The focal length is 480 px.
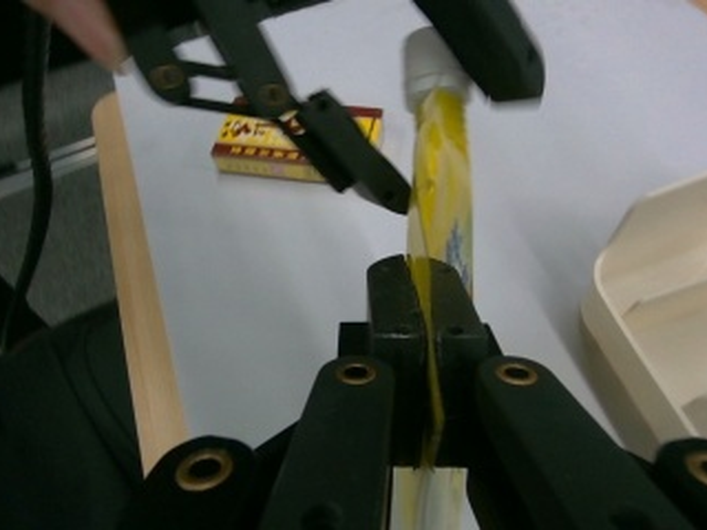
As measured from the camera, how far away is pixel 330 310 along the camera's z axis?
311 millimetres

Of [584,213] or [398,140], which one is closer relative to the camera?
[584,213]

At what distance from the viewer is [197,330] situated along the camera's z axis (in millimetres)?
315

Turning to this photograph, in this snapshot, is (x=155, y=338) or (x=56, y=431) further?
(x=56, y=431)

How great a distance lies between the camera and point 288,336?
305 mm

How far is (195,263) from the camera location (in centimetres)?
34.0

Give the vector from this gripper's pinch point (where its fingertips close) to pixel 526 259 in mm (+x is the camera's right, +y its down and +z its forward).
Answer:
(102, -10, 199)

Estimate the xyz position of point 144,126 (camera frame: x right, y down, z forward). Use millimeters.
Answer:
(-177, -117, 411)

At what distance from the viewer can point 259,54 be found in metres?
0.107

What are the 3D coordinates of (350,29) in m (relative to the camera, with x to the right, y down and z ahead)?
(-0.003, -0.218, 0.443)

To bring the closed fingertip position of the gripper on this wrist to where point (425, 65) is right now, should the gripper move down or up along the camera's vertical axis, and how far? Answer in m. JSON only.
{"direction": "up", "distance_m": 0.061}

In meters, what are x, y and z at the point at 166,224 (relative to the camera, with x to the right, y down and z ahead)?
(-0.138, -0.030, 0.360)

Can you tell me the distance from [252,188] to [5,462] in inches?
10.76

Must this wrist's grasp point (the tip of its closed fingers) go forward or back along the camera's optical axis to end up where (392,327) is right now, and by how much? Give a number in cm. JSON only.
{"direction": "back", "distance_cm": 2.9}

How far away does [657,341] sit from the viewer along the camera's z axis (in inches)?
10.72

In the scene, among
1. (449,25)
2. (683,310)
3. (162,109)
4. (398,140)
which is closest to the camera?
(449,25)

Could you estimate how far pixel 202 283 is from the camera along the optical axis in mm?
332

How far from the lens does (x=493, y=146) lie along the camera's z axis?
360 millimetres

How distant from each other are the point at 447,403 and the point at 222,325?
0.258m

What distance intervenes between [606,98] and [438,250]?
346 millimetres

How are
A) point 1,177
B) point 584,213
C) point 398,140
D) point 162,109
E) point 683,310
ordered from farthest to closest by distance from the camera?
1. point 1,177
2. point 162,109
3. point 398,140
4. point 584,213
5. point 683,310

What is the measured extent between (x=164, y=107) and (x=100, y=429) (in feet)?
0.898

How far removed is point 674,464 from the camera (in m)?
0.053

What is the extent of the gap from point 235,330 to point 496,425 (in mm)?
267

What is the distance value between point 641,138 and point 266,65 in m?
0.338

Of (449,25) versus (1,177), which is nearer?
(449,25)

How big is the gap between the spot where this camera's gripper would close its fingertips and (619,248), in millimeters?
193
